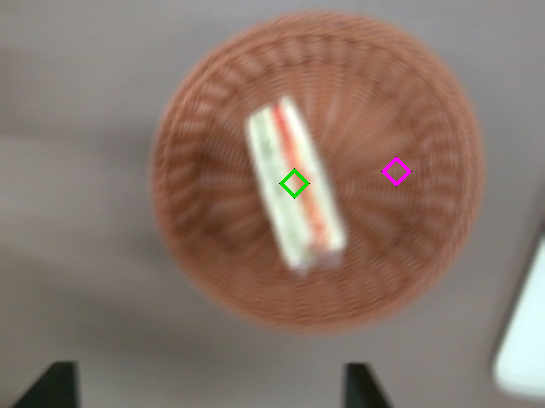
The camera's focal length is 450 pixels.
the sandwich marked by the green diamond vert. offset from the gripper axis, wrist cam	Up 5.0 cm.
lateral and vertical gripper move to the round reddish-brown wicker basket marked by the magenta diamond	Right 15.6 cm; up 5.6 cm.
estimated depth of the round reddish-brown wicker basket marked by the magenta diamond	43.4 cm.
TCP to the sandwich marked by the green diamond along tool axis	21.2 cm.
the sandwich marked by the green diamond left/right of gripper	Right.
